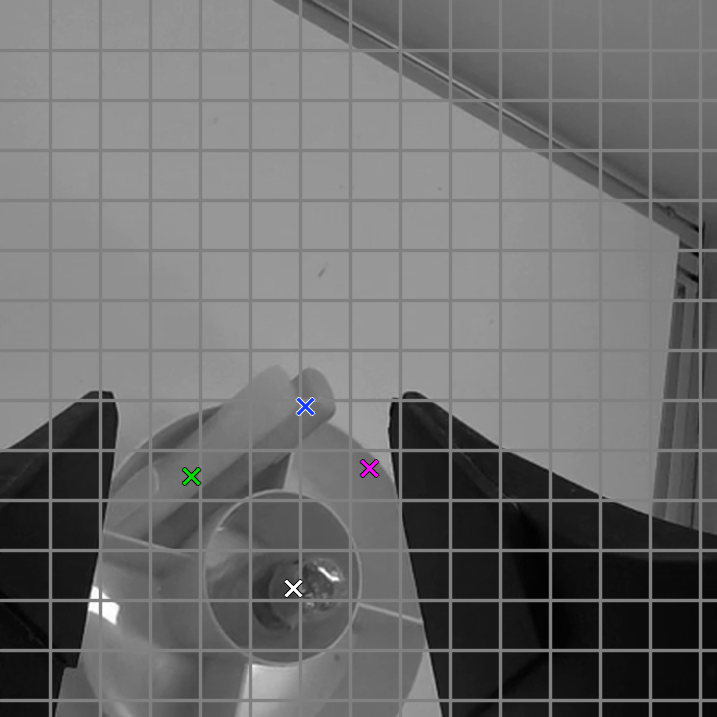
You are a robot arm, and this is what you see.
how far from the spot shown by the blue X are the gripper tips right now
13.0 cm

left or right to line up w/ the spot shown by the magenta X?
Right

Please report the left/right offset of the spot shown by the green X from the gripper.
Left 2.7 cm

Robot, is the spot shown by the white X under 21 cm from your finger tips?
Yes

